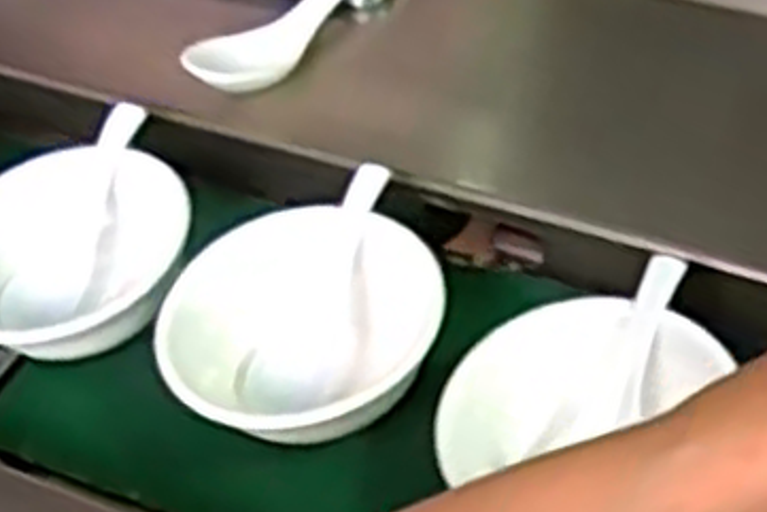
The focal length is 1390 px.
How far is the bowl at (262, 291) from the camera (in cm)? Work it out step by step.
Endpoints: (154, 325), (442, 325)
Real size ≈ 12.0 cm
Size in pixels = 442 − 154 = 288 px
Distance = focal length × real size / size in pixels = 1390 × 12.0 / 288 = 57.9 cm
